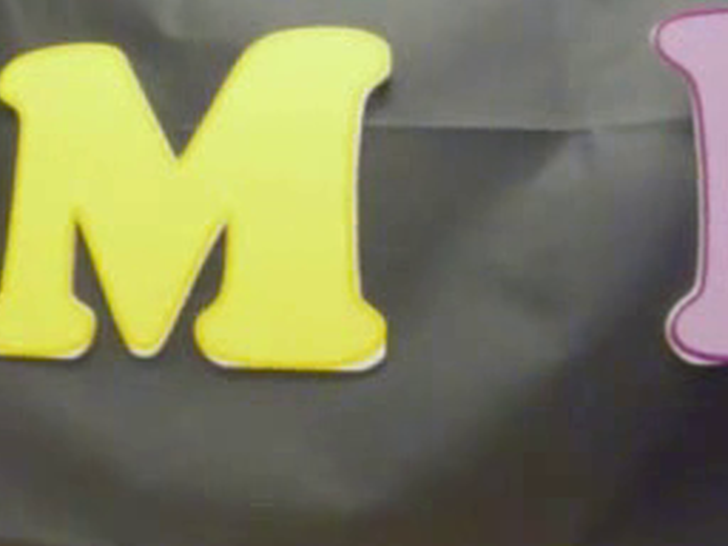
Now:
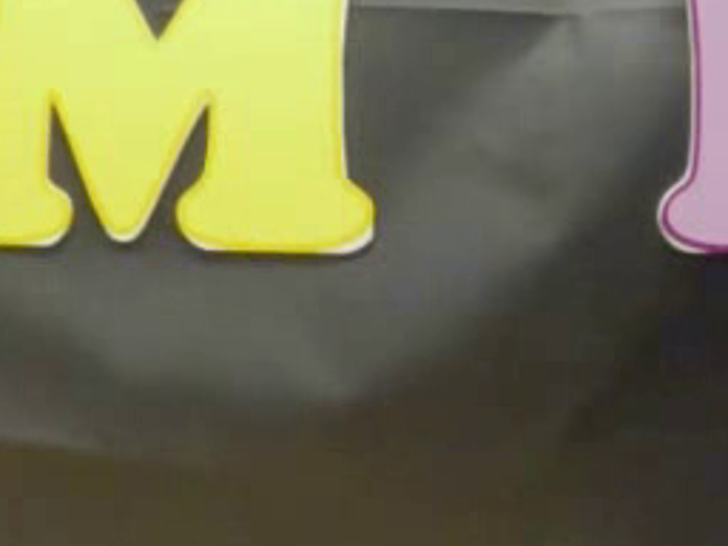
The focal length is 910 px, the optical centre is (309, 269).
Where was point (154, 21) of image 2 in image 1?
[175, 141]
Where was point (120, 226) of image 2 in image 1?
[141, 341]
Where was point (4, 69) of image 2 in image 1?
[30, 186]
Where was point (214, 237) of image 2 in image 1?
[232, 354]
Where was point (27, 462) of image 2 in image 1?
out of view
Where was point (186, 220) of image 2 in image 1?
[205, 337]
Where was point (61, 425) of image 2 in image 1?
[83, 530]
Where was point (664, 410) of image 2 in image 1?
[675, 519]
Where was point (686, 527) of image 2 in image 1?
out of view
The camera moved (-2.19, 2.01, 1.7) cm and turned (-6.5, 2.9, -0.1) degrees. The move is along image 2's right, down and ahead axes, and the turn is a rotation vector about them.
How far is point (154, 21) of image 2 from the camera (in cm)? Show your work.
In image 1: (175, 141)
Lens distortion: too large to triangulate
Depth ≈ 71.5 cm
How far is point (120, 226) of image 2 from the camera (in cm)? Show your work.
In image 1: (141, 341)
Lens distortion: too large to triangulate
Depth ≈ 70.9 cm
